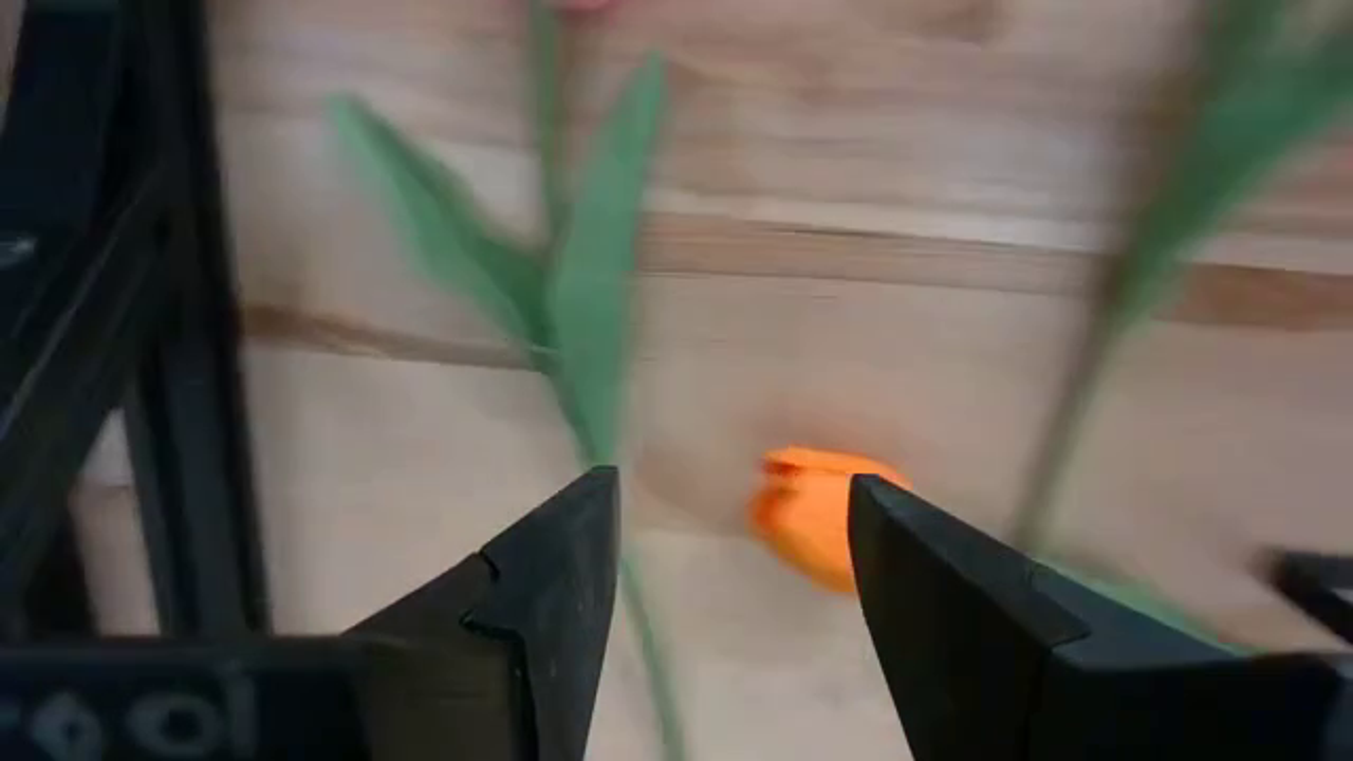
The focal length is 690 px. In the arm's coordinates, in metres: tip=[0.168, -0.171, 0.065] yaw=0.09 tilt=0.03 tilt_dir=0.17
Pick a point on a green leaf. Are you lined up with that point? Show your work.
Green leaf: at (592, 275)
Going straight down, the gripper lands at: (712, 360)
Error right in the picture: about -0.031 m
Error up in the picture: about 0.024 m
Picture right, in the arm's axes = (cos(yaw), sin(yaw)) = (cos(0.09), sin(0.09)) = (0.996, 0.090)
Picture up, in the arm's axes = (-sin(yaw), cos(yaw)) = (-0.090, 0.996)
Move = error right * picture right + error up * picture up = -0.031 * (0.996, 0.090) + 0.024 * (-0.090, 0.996) = (-0.033, 0.021) m
Target = tip + move = (0.168, -0.171) + (-0.033, 0.021) = (0.135, -0.150) m
Length of the move = sqrt((-0.033)^2 + 0.021^2) = 0.039 m
Lined up (within 0.02 m)? 0.039 >= 0.02, so no
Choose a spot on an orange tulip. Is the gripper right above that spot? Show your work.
Orange tulip: at (814, 508)
Going straight down, the gripper lands at: (712, 360)
Error right in the picture: about 0.026 m
Error up in the picture: about -0.034 m
Picture right, in the arm's axes = (cos(yaw), sin(yaw)) = (cos(0.09), sin(0.09)) = (0.996, 0.090)
Picture up, in the arm's axes = (-sin(yaw), cos(yaw)) = (-0.090, 0.996)
Move = error right * picture right + error up * picture up = 0.026 * (0.996, 0.090) + (-0.034) * (-0.090, 0.996) = (0.029, -0.032) m
Target = tip + move = (0.168, -0.171) + (0.029, -0.032) = (0.197, -0.203) m
Length of the move = sqrt(0.029^2 + (-0.032)^2) = 0.043 m
Lined up (within 0.02 m)? 0.043 >= 0.02, so no
